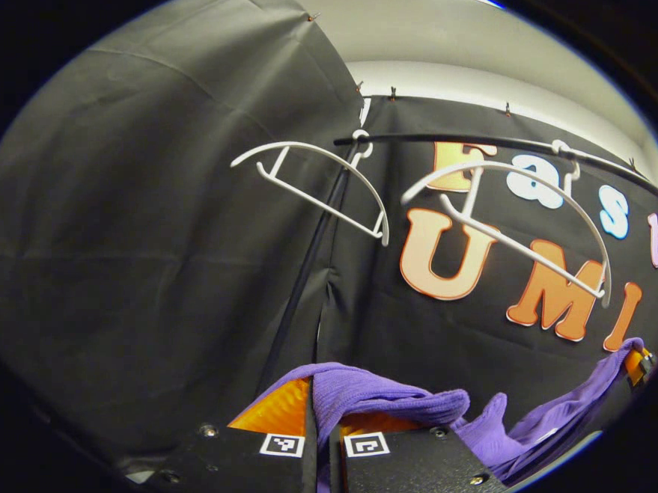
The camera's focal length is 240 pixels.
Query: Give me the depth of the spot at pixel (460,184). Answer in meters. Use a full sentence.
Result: Looking through the camera, the spot at pixel (460,184) is about 0.730 m away.
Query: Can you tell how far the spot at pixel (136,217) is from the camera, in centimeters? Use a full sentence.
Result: Along the camera's viewing axis, the spot at pixel (136,217) is 31.2 cm out.
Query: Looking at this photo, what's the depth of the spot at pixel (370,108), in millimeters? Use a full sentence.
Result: From where the picture was taken, the spot at pixel (370,108) is about 1064 mm away.
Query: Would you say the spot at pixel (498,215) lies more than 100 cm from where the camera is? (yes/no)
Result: No.
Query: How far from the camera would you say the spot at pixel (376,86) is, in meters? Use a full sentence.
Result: Looking through the camera, the spot at pixel (376,86) is about 1.071 m away.
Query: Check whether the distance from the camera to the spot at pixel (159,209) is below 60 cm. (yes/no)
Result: Yes.
